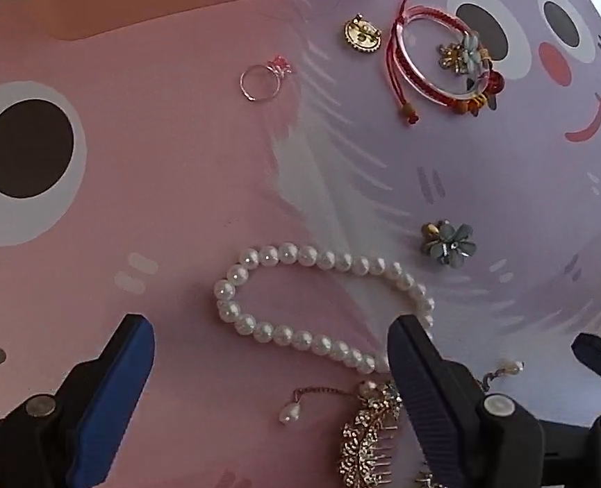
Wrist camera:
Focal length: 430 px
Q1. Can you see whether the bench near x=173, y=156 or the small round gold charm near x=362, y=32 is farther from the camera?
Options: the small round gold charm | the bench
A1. the small round gold charm

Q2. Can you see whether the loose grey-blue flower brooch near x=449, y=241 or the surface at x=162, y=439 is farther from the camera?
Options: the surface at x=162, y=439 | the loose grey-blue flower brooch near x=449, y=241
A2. the loose grey-blue flower brooch near x=449, y=241

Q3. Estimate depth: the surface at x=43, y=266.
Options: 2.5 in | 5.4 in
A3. 5.4 in

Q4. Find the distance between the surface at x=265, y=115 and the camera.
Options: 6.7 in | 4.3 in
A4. 6.7 in

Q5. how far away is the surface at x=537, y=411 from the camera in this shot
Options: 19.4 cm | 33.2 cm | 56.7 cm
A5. 19.4 cm

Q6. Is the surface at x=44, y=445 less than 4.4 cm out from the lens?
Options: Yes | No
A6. No

